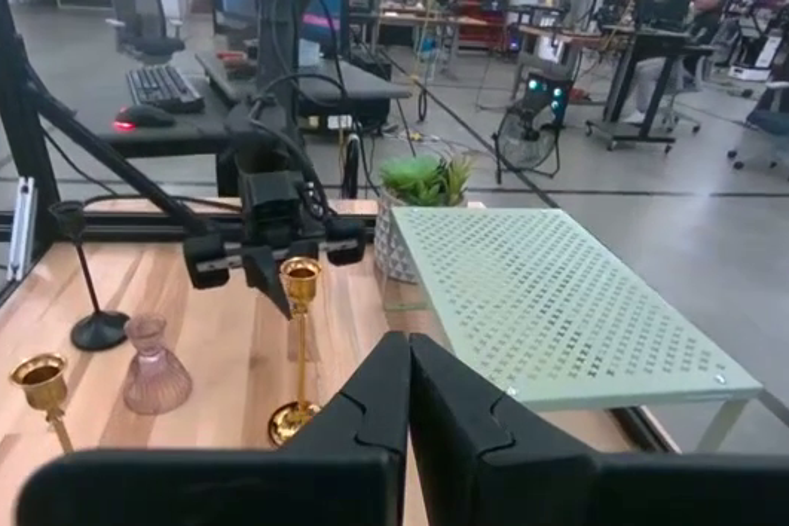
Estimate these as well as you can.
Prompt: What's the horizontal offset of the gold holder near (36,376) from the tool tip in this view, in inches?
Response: 9.0 inches to the left

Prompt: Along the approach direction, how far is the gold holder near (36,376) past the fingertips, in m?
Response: about 0.178 metres

